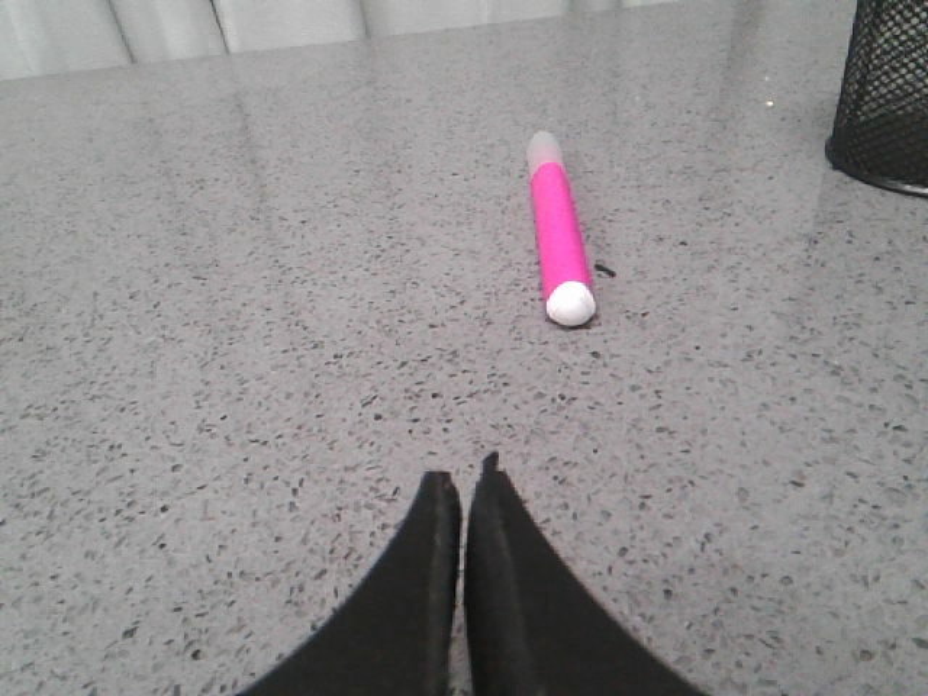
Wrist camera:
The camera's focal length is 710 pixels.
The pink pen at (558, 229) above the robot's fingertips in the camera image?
Yes.
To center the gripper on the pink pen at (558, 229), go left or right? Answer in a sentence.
To grasp the pink pen at (558, 229), the jaws have to slide right.
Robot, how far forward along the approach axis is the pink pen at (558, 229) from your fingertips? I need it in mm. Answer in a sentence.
Moving straight along its axis, the tool tip reaches the level of the pink pen at (558, 229) after 155 millimeters.
